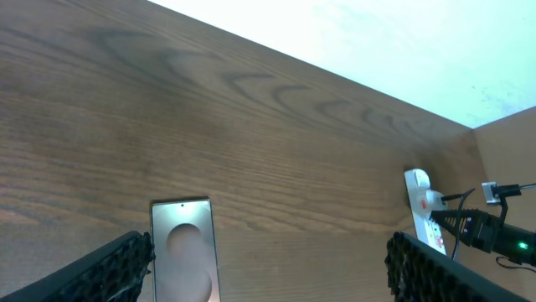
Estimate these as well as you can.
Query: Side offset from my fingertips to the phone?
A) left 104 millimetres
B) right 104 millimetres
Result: A)
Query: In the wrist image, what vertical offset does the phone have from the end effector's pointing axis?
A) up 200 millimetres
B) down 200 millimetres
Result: B)
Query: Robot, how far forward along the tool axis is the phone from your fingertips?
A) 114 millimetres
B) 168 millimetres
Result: B)
